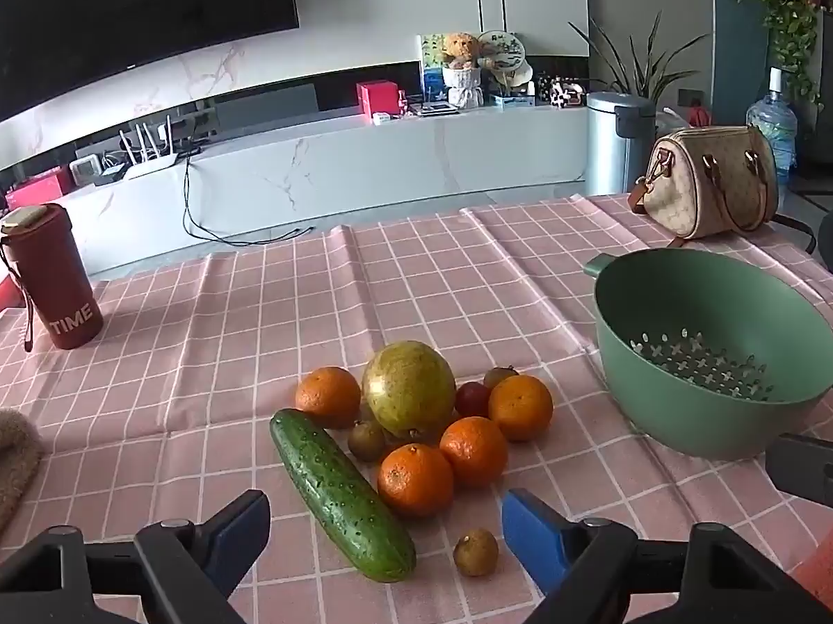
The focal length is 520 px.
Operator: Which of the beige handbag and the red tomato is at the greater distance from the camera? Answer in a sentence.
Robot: The beige handbag is further.
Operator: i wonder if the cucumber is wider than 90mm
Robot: No.
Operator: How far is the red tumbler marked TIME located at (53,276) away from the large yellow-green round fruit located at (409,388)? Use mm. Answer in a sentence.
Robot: My estimate is 406mm.
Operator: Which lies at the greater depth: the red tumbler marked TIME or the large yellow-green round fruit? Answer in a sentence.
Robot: I think the red tumbler marked TIME.
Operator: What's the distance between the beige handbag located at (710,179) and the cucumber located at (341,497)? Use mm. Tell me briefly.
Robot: roughly 563mm
